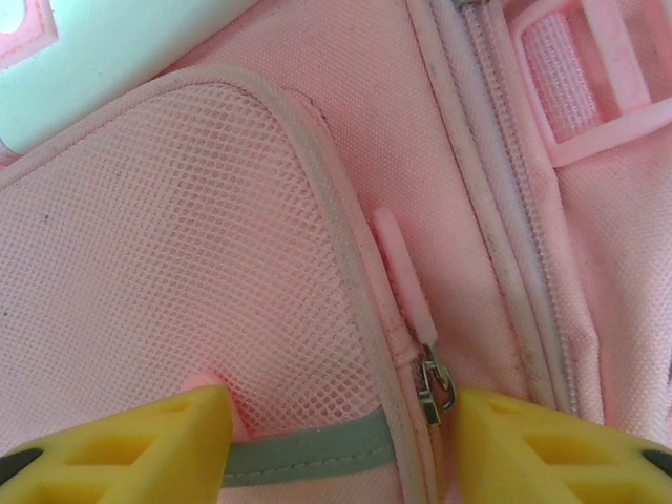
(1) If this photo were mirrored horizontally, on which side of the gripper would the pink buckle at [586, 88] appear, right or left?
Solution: left
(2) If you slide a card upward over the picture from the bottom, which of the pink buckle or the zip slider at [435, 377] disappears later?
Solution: the pink buckle
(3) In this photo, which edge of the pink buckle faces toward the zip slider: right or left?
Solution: left
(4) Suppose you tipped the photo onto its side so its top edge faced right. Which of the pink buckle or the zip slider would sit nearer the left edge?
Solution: the zip slider
